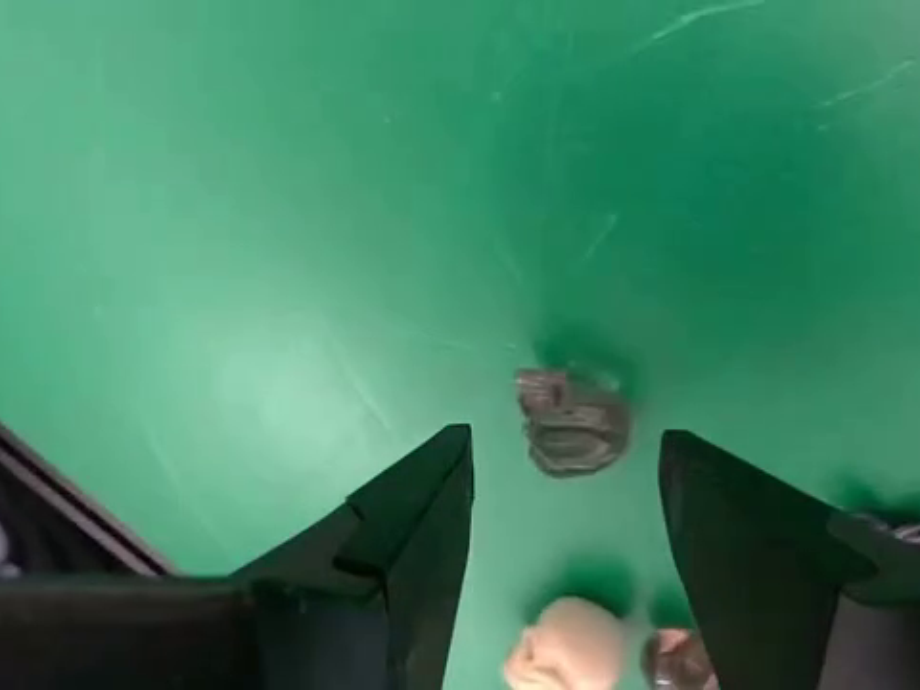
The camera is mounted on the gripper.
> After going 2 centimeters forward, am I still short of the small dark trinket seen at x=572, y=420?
No
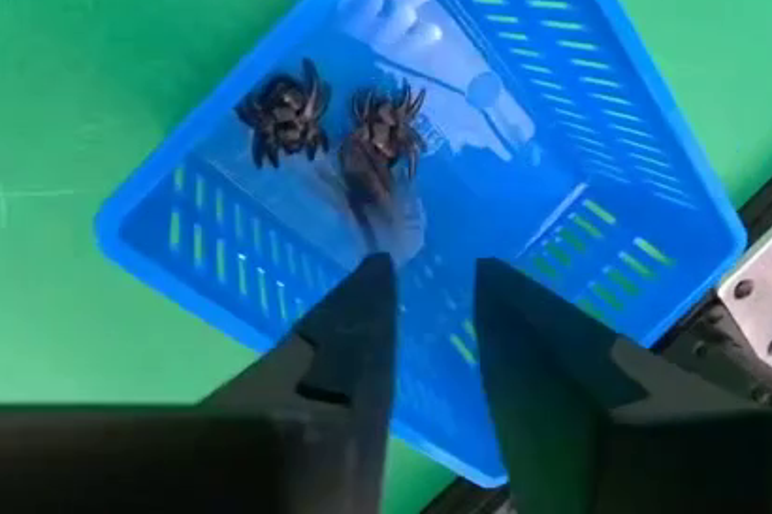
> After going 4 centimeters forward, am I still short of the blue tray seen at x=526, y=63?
Yes
